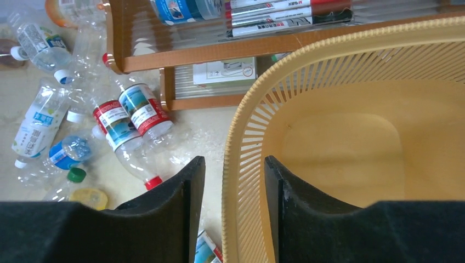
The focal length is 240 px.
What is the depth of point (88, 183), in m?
0.522
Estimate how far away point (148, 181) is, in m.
0.448
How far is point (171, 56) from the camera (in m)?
0.310
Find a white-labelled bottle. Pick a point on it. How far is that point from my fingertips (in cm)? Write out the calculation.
Where the fingertips would meet: at (234, 160), depth ≈ 15.0 cm
White-labelled bottle: at (39, 39), depth ≈ 48.4 cm
Forward = object depth - fingertip depth = 48.4 - 15.0 = 33.4 cm
Right of the fingertips ≈ -40.7 cm
Down from the fingertips ≈ -21.3 cm
Distance = √(forward² + right² + down²) = √(33.4² + (-40.7)² + (-21.3)²) = 56.8 cm
